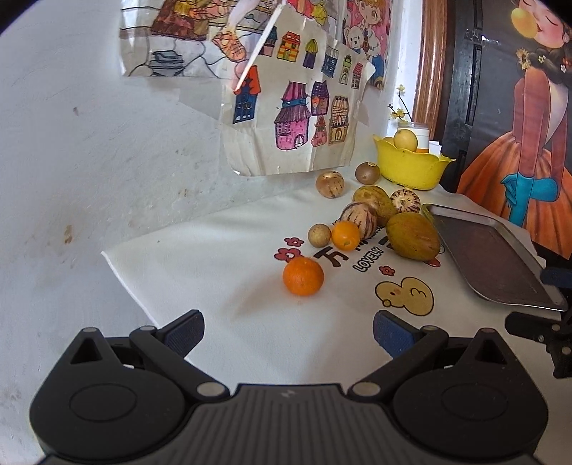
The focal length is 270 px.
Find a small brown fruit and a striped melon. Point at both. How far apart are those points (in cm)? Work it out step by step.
Small brown fruit: pixel (328, 183), depth ≈ 42.9 cm
Striped melon: pixel (360, 214), depth ≈ 30.5 cm
Offset in the image plane ≈ 7.0 cm
Depth offset = 42.9 − 30.5 = 12.4 cm
Straight-line distance = √(offset in the image plane² + depth offset²) = √(7.0² + 12.4²) = 14.2 cm
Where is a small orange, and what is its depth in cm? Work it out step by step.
Pixel: (302, 275)
Edges: (289, 262), (317, 290)
Size in the image = √((317 − 289)² + (290 − 262)²) = 40 px
Physical size ≈ 3.3 cm
Depth = focal length × physical size ÷ size in the image = 270 × 3.3 ÷ 40 = 22.3 cm
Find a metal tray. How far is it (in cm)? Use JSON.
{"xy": [493, 262], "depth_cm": 31.5}
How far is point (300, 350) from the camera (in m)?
0.172
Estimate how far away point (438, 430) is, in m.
0.040
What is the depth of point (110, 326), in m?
0.272
